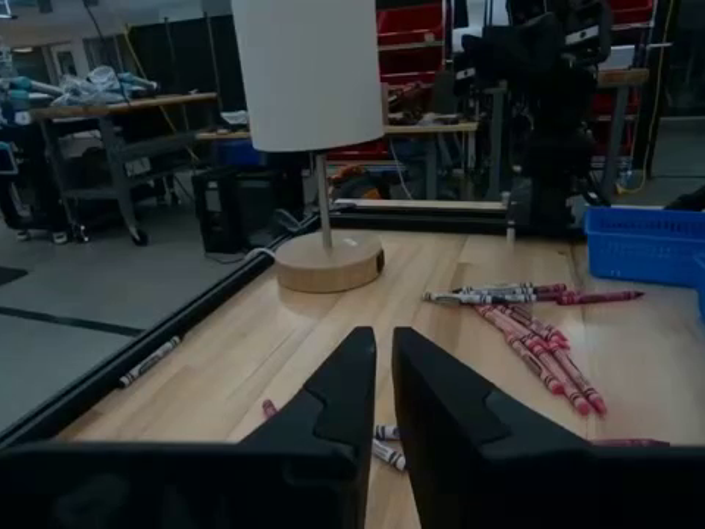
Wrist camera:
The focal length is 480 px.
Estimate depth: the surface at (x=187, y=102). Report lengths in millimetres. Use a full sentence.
The z-distance from the camera to the surface at (x=187, y=102) is 3728 mm.
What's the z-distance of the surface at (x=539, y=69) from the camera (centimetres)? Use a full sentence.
In this image, the depth of the surface at (x=539, y=69) is roughly 50.0 cm.
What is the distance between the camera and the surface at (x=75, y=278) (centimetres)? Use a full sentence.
The z-distance from the camera to the surface at (x=75, y=278) is 295.0 cm.
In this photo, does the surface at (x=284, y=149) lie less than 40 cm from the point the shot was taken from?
No
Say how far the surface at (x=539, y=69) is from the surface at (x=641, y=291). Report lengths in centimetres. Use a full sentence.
The distance from the surface at (x=539, y=69) to the surface at (x=641, y=291) is 25.9 cm.
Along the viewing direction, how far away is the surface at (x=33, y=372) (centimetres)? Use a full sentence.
The distance between the lens and the surface at (x=33, y=372) is 196.7 cm.
